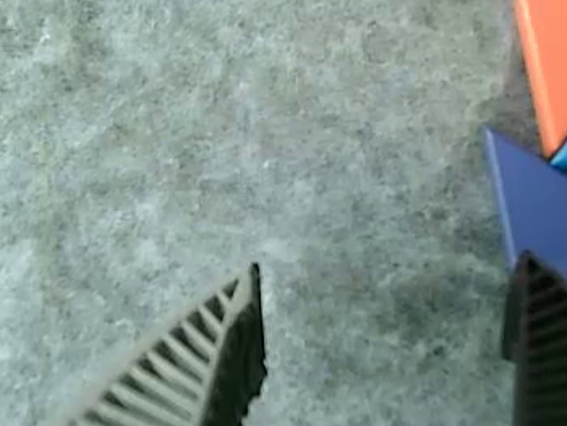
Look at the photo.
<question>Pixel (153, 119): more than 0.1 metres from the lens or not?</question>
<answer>Yes.</answer>
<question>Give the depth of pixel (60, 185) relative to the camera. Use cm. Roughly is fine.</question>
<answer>The camera is 18 centimetres from pixel (60, 185).</answer>
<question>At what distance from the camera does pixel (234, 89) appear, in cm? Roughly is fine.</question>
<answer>Looks like 17 centimetres.</answer>
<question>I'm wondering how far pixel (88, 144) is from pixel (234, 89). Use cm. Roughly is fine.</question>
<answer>roughly 4 centimetres</answer>
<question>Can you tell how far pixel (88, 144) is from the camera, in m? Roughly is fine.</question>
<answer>Roughly 0.18 metres from the viewpoint.</answer>
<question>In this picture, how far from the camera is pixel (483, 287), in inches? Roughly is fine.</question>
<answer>I'd estimate 6 inches.</answer>
